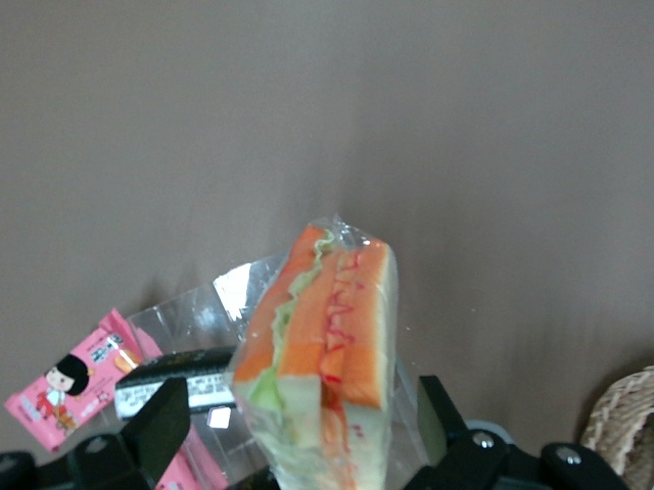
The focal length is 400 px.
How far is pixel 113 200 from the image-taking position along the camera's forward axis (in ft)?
1.220

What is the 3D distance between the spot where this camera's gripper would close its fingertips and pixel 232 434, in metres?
0.246

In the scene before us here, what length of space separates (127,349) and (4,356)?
157mm

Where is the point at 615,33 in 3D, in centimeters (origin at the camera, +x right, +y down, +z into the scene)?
(27.6, -20.7, 38.0)

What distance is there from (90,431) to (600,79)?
0.595m

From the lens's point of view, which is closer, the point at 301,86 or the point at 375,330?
the point at 375,330

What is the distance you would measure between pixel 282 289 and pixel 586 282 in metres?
0.345

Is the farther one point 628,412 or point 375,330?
point 628,412

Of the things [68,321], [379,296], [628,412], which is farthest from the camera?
[68,321]

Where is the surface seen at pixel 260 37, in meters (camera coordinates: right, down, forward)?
(-0.069, -0.200, 0.376)

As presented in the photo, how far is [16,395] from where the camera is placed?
304 millimetres

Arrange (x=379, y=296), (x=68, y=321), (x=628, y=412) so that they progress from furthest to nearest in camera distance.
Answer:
(x=68, y=321) > (x=628, y=412) > (x=379, y=296)

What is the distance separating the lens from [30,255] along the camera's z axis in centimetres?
37.0

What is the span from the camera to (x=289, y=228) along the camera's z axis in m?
0.373

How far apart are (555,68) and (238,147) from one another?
316 millimetres

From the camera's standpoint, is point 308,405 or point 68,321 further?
point 68,321

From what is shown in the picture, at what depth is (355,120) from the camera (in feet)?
1.232

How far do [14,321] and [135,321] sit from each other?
0.132 metres

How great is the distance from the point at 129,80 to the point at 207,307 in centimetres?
23.1

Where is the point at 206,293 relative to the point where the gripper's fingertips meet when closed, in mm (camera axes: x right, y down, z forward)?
(-107, -8, 215)

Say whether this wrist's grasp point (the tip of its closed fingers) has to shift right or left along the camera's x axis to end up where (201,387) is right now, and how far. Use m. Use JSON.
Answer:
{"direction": "left", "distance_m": 0.067}

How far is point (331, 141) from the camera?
375mm

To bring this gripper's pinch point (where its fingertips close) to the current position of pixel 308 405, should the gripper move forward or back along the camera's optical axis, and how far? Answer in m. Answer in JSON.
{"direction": "back", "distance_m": 0.037}

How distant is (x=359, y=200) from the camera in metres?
0.375

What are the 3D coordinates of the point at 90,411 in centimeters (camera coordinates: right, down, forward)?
(-19.0, 13.1, 30.7)

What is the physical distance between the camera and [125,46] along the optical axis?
1.228 feet

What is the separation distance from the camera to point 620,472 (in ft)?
1.042
